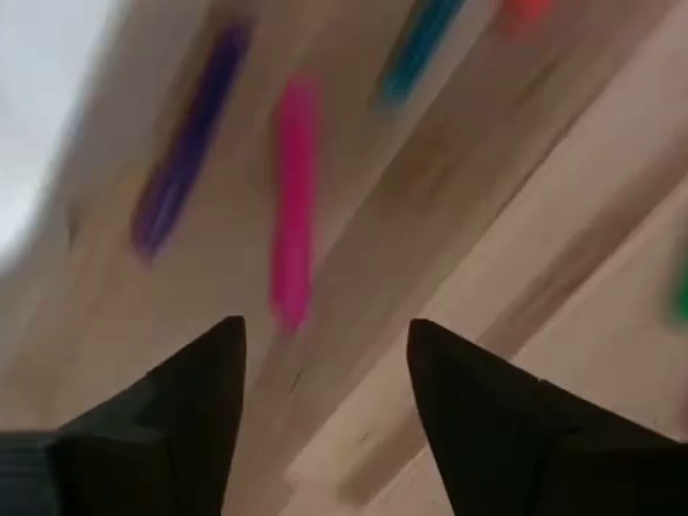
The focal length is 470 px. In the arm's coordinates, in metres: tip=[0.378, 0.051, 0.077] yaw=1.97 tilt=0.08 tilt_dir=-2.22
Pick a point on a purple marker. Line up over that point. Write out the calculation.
Purple marker: pixel (187, 136)
Where the gripper would land: (328, 259)
Offset right in the image ≈ -0.050 m
Offset up in the image ≈ 0.046 m
Image right, in the arm's axes = (cos(yaw), sin(yaw)) = (cos(1.97), sin(1.97)) = (-0.389, 0.921)
Image up, in the arm's axes = (-sin(yaw), cos(yaw)) = (-0.921, -0.389)
Move = offset right × image right + offset up × image up = -0.050 × (-0.389, 0.921) + 0.046 × (-0.921, -0.389) = (-0.023, -0.064) m
Goal = tip + move = (0.378, 0.051) + (-0.023, -0.064) = (0.355, -0.013) m
Distance to move = √((-0.023)² + (-0.064)²) = 0.068 m
Lined up before the move (within 0.02 m)? 0.068 ≥ 0.02, so no
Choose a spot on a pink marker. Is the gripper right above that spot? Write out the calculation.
Pink marker: pixel (295, 201)
Where the gripper would land: (328, 259)
Offset right in the image ≈ -0.012 m
Offset up in the image ≈ 0.023 m
Image right, in the arm's axes = (cos(yaw), sin(yaw)) = (cos(1.97), sin(1.97)) = (-0.389, 0.921)
Image up, in the arm's axes = (-sin(yaw), cos(yaw)) = (-0.921, -0.389)
Move = offset right × image right + offset up × image up = -0.012 × (-0.389, 0.921) + 0.023 × (-0.921, -0.389) = (-0.017, -0.020) m
Goal = tip + move = (0.378, 0.051) + (-0.017, -0.020) = (0.361, 0.031) m
Distance to move = √((-0.017)² + (-0.020)²) = 0.026 m
Lined up (within 0.02 m)? 0.026 ≥ 0.02, so no
